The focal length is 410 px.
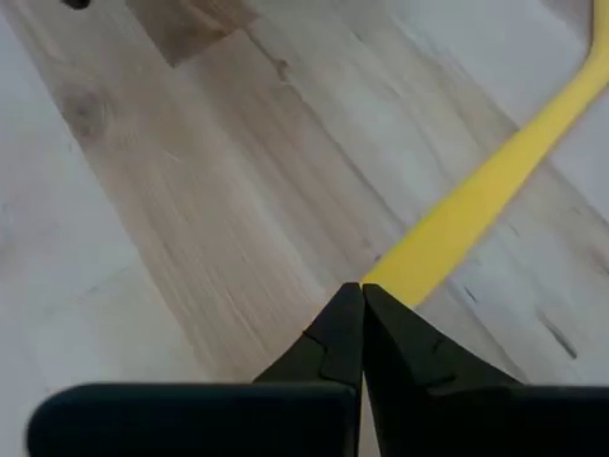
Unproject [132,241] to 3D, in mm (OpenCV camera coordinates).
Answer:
(-58, 5, 142)

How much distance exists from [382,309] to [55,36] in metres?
0.171

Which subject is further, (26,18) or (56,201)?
(26,18)

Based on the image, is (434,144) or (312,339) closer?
(312,339)

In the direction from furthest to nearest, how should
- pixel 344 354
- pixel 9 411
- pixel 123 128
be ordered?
pixel 123 128 → pixel 9 411 → pixel 344 354

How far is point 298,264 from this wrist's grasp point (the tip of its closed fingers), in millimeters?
32

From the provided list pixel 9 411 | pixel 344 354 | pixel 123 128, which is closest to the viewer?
pixel 344 354

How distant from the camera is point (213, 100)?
0.155 metres

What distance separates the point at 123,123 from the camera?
155 mm

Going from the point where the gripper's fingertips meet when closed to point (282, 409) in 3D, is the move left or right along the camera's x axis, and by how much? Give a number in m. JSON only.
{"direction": "left", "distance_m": 0.018}

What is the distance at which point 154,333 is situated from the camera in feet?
0.434

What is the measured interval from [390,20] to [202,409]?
0.527 feet

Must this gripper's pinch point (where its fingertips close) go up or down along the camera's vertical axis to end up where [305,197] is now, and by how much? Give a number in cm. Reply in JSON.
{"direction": "up", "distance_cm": 2.9}

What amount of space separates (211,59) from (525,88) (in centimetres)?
11.7

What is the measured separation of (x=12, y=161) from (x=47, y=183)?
0.057ft

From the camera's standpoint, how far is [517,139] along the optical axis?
0.139 m

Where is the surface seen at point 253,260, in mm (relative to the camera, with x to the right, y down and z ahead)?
(-16, 11, 136)

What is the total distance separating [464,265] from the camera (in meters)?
0.129

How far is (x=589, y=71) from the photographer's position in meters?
0.143

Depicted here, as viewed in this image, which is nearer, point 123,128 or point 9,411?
point 9,411

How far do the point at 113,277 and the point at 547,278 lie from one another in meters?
0.139

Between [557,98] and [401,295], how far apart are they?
3.58 inches

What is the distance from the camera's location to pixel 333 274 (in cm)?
13.2

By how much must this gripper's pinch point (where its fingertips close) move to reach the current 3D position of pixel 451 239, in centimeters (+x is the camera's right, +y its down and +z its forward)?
(3.1, -1.6, 2.2)

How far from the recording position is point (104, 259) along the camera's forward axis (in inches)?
5.55

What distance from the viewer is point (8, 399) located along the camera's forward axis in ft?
0.429

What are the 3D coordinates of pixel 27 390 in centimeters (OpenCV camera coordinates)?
(-8.5, 5.0, 13.1)
